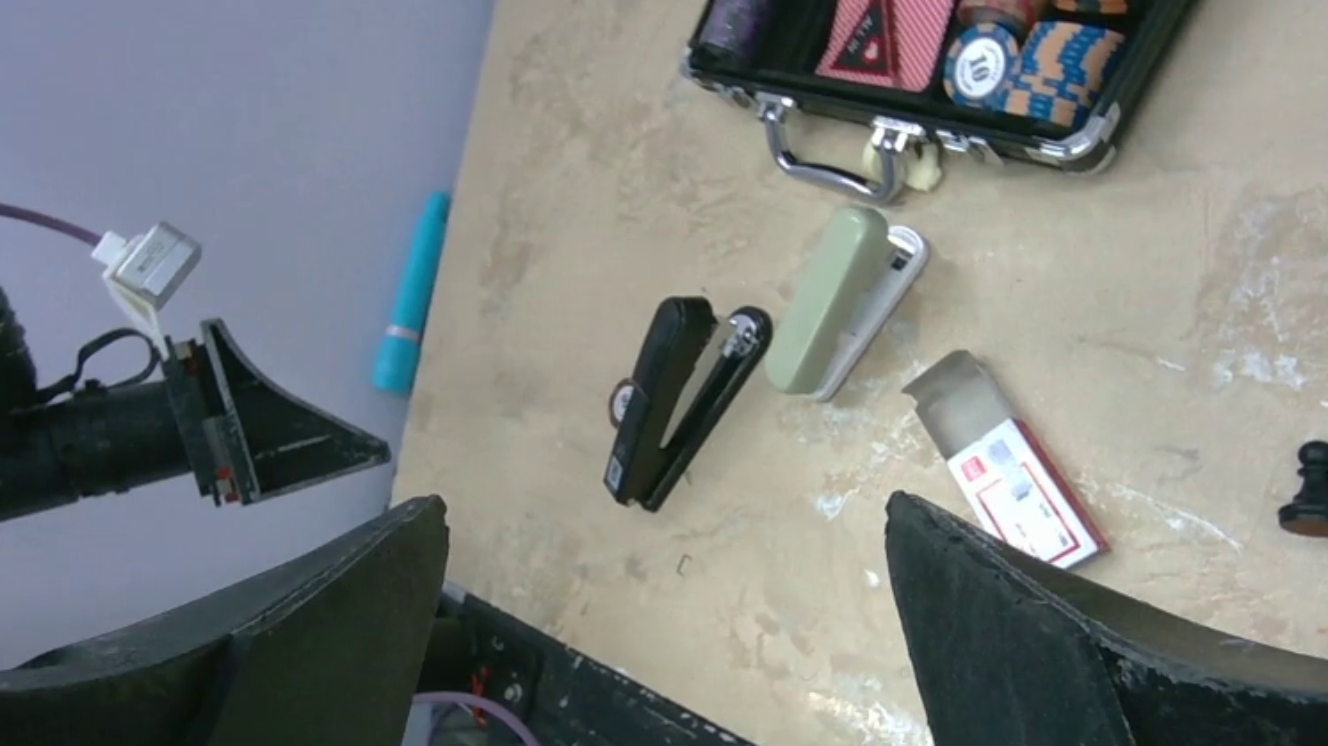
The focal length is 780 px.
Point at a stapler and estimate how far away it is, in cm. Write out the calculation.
Pixel: (655, 449)
Edge pixels: (619, 500), (717, 320)
Size in the image = √((717 − 619)² + (500 − 320)²) = 205 px
Physical size ≈ 13.4 cm
Distance from the camera = focal length × physical size / size in the image = 780 × 13.4 / 205 = 51.0 cm
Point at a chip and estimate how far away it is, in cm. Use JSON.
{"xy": [985, 48], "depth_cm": 37.0}
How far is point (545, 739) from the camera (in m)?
0.559
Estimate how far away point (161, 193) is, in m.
0.715
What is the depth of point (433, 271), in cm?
86.9
